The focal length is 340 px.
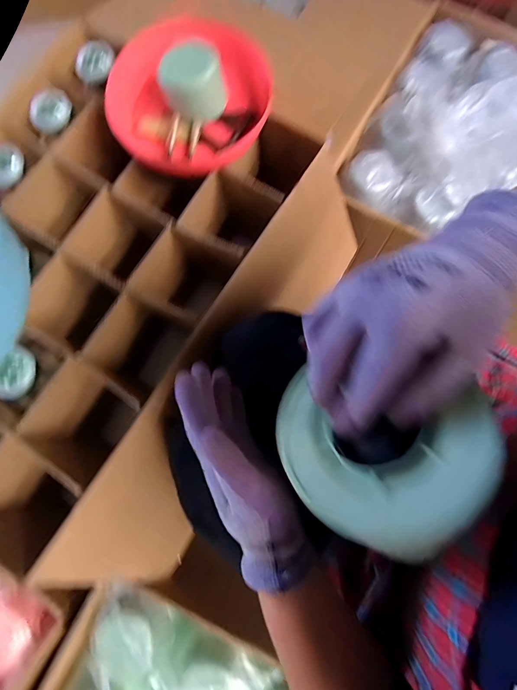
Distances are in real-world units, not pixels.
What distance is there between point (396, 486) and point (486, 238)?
0.149 metres

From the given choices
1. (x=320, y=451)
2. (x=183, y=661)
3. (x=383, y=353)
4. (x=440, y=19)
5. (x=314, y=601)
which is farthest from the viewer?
(x=440, y=19)

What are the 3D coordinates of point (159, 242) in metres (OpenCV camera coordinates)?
(-0.142, -0.147, 0.492)

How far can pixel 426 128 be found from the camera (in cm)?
67.0

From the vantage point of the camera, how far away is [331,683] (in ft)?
0.844

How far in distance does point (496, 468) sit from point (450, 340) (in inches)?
2.88

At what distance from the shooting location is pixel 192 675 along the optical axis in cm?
45.9

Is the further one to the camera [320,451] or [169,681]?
[169,681]

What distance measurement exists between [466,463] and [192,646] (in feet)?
1.746

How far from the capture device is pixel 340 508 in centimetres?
20.4

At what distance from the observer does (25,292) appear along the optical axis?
44.0 cm

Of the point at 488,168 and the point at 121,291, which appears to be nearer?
the point at 121,291

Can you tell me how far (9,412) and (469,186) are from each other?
840mm

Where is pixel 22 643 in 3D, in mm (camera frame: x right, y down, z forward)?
(-329, 417, 480)

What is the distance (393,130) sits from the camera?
70.0cm

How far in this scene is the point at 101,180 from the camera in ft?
1.689

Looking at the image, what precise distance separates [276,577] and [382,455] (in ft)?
0.407

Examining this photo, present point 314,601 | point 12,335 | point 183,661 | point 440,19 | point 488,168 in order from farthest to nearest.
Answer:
point 440,19
point 488,168
point 183,661
point 12,335
point 314,601

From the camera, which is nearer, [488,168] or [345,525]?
[345,525]

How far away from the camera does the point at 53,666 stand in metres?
0.490

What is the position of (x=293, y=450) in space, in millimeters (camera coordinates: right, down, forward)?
(24, 72, 234)

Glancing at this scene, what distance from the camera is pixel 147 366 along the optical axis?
0.620m

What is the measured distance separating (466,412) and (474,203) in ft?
0.422
